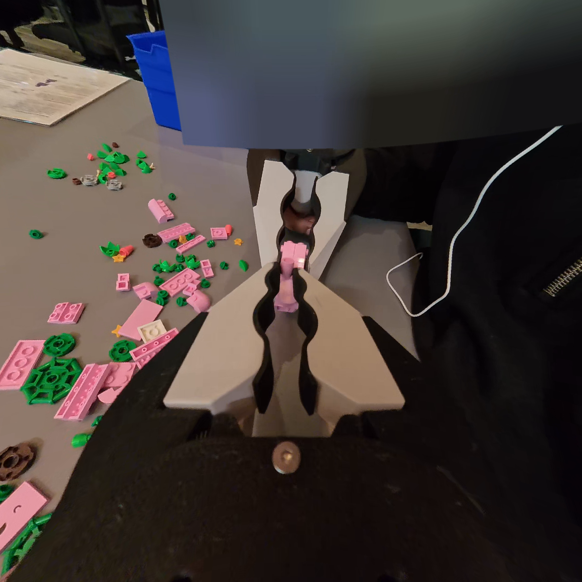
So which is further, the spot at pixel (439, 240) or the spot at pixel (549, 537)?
The spot at pixel (439, 240).
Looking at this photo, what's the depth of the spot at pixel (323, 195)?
Around 7.3 inches.
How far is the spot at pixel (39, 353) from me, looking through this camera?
Around 6.3 inches.
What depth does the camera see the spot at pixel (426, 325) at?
Around 9.1 inches.
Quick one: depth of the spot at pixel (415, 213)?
Around 13.6 inches.
